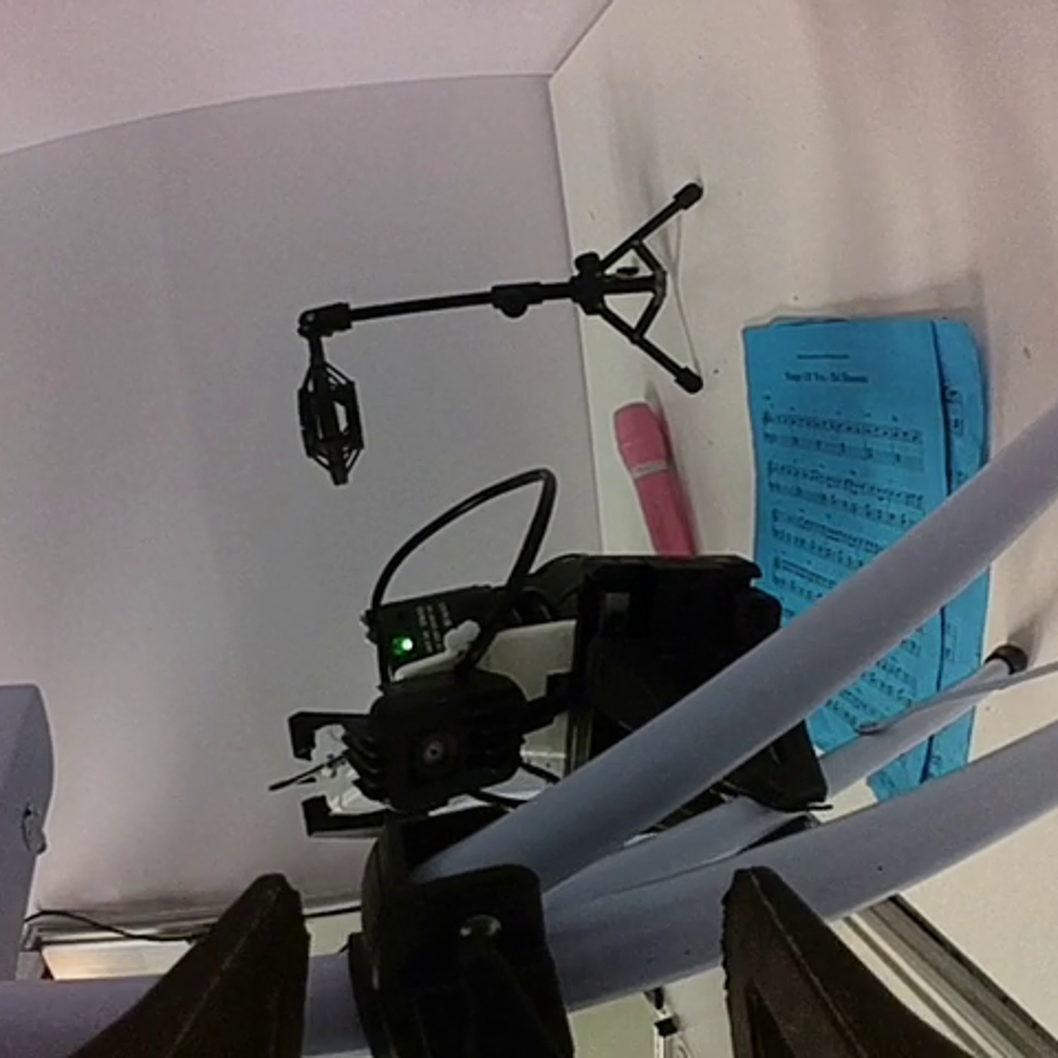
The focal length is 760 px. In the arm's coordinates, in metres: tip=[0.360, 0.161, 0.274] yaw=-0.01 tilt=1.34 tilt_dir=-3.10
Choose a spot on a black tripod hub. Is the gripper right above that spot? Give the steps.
Black tripod hub: at (459, 937)
Going straight down, the gripper lands: right of the picture
Gap right in the picture: about -0.005 m
Gap up in the picture: about -0.010 m
Picture right, in the arm's axes = (cos(yaw), sin(yaw)) = (cos(-0.01), sin(-0.01)) = (1.000, -0.010)
Picture up, in the arm's axes = (-sin(yaw), cos(yaw)) = (0.010, 1.000)
Move = gap right * picture right + gap up * picture up = -0.005 * (1.000, -0.010) + (-0.010) * (0.010, 1.000) = (-0.005, -0.010) m
Target = tip + move = (0.360, 0.161) + (-0.005, -0.010) = (0.355, 0.151) m
Length of the move = sqrt((-0.005)^2 + (-0.010)^2) = 0.011 m
Lined up (within 0.02 m)? 0.011 < 0.02, so yes
